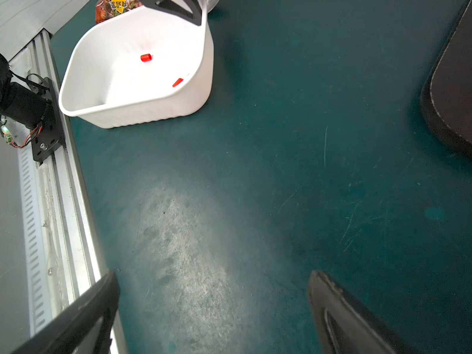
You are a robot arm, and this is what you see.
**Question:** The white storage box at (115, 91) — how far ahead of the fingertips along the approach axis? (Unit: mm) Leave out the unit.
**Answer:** 343

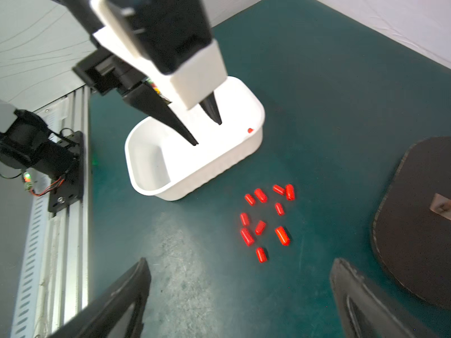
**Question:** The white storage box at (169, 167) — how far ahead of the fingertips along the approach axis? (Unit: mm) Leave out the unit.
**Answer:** 290

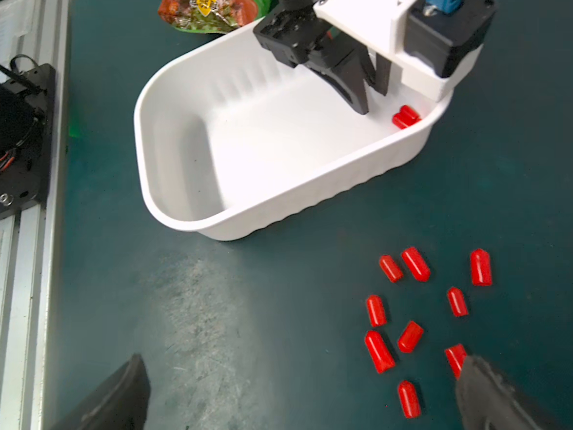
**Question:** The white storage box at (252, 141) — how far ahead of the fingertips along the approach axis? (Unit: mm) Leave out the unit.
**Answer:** 263

